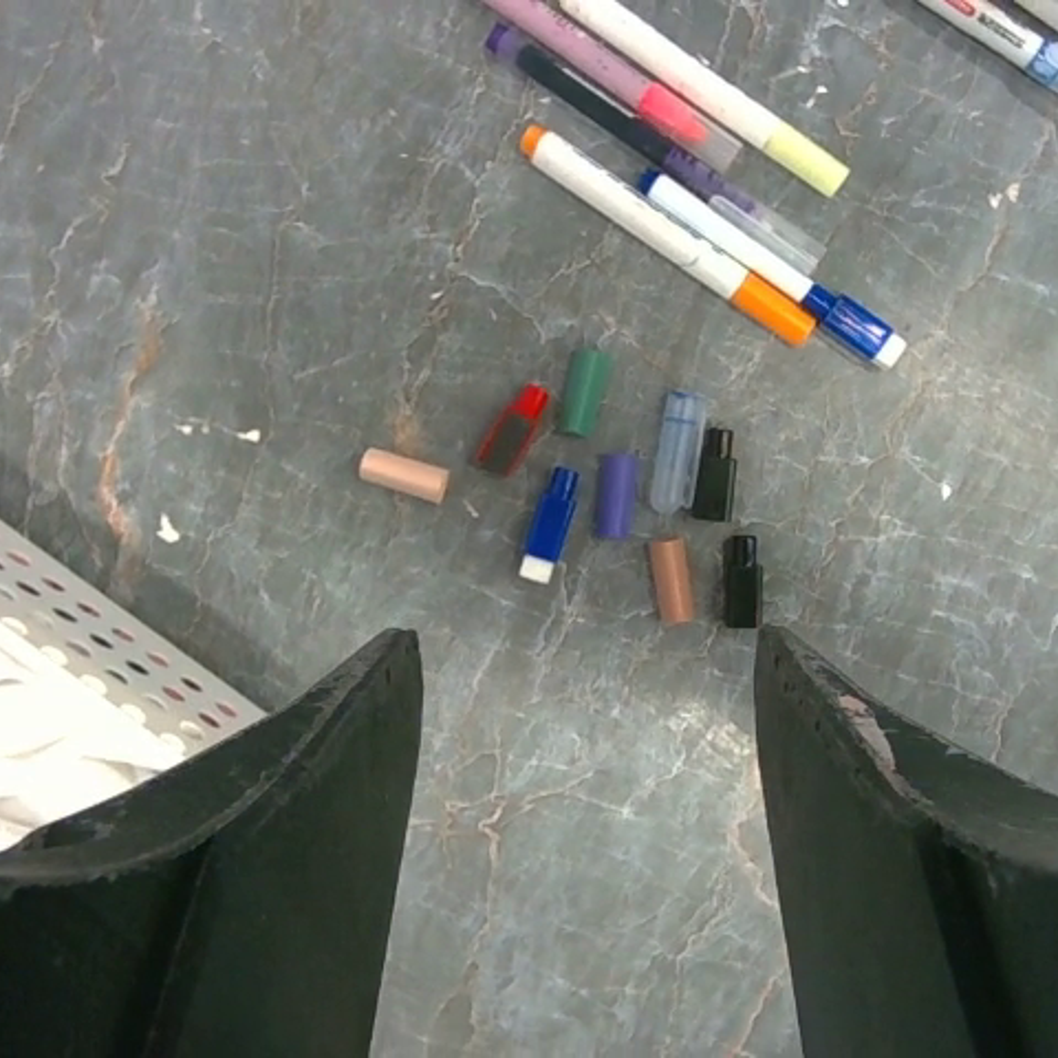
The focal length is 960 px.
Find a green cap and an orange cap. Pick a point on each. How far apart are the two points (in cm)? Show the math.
Green cap: at (585, 386), depth: about 33.9 cm
Orange cap: at (759, 298), depth: about 33.8 cm
Difference in the image plane: about 6.9 cm
Depth difference = 33.9 - 33.8 = 0.1 cm
Distance = sqrt(difference in the image plane^2 + depth difference^2) = sqrt(6.9^2 + 0.1^2) = 6.9 cm
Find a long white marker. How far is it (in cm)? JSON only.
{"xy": [728, 104], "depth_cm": 33.3}
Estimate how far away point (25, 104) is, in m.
0.341
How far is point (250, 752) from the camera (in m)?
0.095
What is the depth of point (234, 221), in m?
0.344
